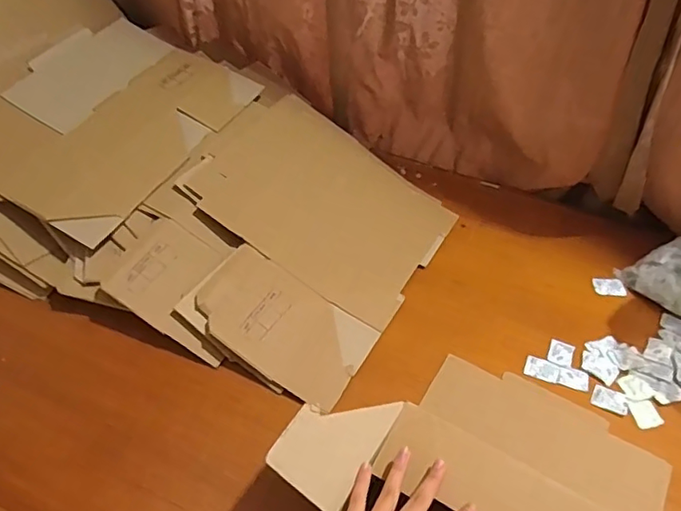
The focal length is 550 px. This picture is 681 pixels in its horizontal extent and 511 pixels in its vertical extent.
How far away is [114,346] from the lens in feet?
2.345

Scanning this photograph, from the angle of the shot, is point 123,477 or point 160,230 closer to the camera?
point 123,477

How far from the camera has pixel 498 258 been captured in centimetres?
82.4

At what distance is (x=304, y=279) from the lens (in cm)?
74.7

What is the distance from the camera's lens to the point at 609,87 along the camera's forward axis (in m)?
0.715

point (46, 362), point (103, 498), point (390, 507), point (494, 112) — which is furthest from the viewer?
point (494, 112)

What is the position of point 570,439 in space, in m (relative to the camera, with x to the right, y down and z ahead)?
(0.263, 0.211, 0.626)

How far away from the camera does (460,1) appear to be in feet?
2.486

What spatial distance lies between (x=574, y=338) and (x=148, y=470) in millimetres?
546

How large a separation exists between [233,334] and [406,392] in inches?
8.78

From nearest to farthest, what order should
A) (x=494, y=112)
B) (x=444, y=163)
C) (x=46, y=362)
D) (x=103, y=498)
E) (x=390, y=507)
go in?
(x=390, y=507) → (x=103, y=498) → (x=46, y=362) → (x=494, y=112) → (x=444, y=163)

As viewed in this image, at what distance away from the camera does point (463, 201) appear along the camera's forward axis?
36.23 inches

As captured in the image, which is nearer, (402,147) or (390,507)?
(390,507)

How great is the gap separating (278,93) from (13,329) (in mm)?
544

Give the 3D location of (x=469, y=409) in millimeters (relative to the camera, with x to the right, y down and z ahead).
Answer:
(152, 183, 647)

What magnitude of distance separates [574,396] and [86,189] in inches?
29.85

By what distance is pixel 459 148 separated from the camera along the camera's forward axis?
96.3 cm

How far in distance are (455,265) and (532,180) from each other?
22.2cm

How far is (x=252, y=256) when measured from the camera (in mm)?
744

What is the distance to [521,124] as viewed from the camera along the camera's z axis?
83.5cm

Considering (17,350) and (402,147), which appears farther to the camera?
(402,147)

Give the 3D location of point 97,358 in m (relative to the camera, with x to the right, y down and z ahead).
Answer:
(-0.313, 0.132, 0.704)

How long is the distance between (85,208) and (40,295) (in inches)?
6.00
